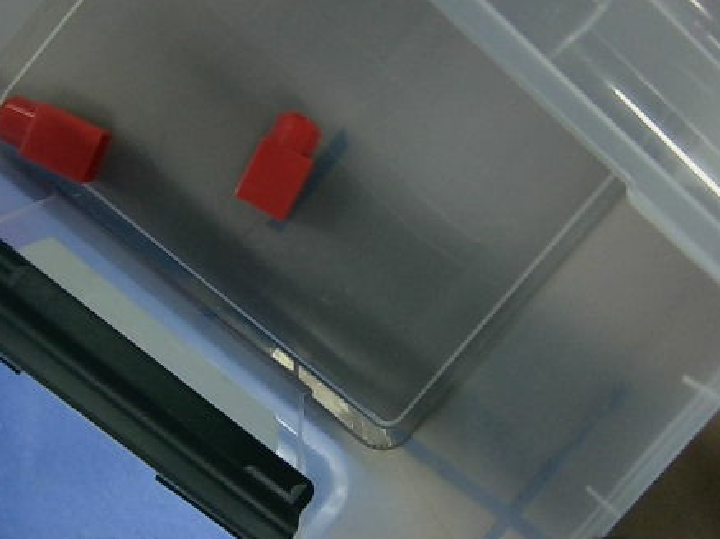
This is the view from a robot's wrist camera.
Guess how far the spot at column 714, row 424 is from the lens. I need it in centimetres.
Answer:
Depth: 51.3 cm.
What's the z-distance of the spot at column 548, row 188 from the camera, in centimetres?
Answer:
Looks like 47.3 cm.
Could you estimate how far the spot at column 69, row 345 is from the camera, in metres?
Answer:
The depth is 0.282 m.
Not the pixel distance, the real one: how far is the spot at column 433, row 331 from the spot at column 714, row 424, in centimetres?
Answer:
Looks like 19.9 cm.
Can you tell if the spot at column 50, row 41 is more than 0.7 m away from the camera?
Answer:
no
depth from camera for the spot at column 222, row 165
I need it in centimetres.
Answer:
The camera is 44.3 cm from the spot at column 222, row 165.
